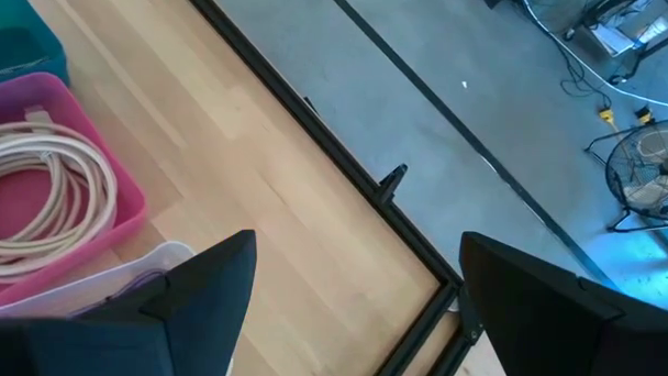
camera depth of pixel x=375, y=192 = 508 millimetres
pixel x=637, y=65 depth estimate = 2635 millimetres
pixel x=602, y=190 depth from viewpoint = 2142 millimetres
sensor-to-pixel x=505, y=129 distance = 2020 millimetres
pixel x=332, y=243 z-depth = 477 millimetres
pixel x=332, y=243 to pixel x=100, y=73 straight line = 371 millimetres
